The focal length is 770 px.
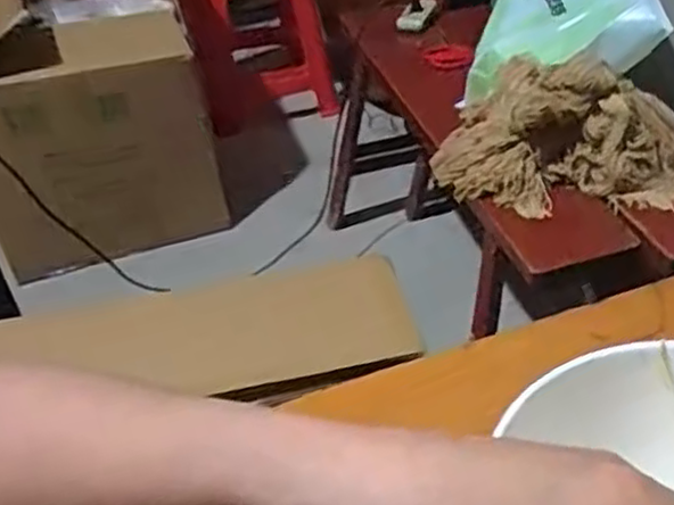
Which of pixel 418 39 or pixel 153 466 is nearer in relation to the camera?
pixel 153 466

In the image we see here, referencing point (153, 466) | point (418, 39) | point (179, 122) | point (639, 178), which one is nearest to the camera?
point (153, 466)

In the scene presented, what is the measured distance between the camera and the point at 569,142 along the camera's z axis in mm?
992

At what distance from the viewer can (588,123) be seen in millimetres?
970

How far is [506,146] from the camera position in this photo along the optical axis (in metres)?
1.009

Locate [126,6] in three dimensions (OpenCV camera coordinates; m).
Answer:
(-0.445, -0.543, 1.823)

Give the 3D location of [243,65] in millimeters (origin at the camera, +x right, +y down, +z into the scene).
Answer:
(-275, -581, 2496)

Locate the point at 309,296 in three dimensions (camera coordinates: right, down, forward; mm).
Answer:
(-31, 57, 1052)

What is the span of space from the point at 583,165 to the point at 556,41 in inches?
11.21

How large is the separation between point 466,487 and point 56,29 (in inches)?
66.12

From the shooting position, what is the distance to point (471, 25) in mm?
1482

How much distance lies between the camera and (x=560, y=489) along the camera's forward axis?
202mm

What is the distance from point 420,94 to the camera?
1.580 meters

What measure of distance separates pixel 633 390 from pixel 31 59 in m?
1.605

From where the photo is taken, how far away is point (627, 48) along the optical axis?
106.3 cm

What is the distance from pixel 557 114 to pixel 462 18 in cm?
58.9

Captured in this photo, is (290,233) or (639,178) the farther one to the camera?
(290,233)

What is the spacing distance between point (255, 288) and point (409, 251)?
907 mm

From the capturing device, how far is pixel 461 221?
1890 mm

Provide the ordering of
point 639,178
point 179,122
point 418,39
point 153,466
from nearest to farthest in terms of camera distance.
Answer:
point 153,466 → point 639,178 → point 418,39 → point 179,122

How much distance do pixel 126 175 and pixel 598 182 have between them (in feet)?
3.545

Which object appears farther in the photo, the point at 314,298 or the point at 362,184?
the point at 362,184

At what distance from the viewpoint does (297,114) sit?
2.315 meters
